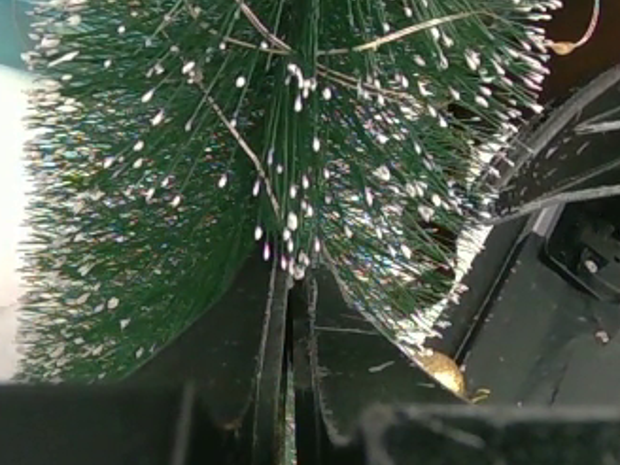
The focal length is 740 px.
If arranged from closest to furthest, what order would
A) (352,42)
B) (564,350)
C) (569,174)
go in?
(352,42) < (569,174) < (564,350)

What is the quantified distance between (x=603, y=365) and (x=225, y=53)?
465 mm

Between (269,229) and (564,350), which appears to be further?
(564,350)

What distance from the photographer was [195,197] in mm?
138

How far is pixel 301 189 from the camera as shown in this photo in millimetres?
131

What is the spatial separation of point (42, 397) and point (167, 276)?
11.2 centimetres

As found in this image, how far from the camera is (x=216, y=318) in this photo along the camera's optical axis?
10.0 cm

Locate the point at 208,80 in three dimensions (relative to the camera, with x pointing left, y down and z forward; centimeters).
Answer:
(1.8, -2.7, 12.8)

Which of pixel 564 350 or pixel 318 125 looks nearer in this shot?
pixel 318 125

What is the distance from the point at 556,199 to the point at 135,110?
131mm

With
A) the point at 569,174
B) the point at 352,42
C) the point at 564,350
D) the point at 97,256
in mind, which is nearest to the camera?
the point at 352,42

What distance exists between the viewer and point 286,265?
124 millimetres

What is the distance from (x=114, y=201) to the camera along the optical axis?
140mm

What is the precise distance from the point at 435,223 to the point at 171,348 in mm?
68

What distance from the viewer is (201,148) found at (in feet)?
0.439

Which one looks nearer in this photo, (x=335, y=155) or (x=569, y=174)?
(x=335, y=155)

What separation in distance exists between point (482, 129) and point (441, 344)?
0.355 m

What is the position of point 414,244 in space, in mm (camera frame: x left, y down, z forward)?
(-20, 2, 143)

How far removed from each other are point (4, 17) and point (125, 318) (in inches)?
11.98

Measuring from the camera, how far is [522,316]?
1.689 feet

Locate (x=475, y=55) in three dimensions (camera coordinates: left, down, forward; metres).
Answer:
(-0.029, -0.031, 0.127)

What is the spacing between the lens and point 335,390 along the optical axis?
7.7 cm

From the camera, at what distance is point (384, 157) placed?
5.27 inches
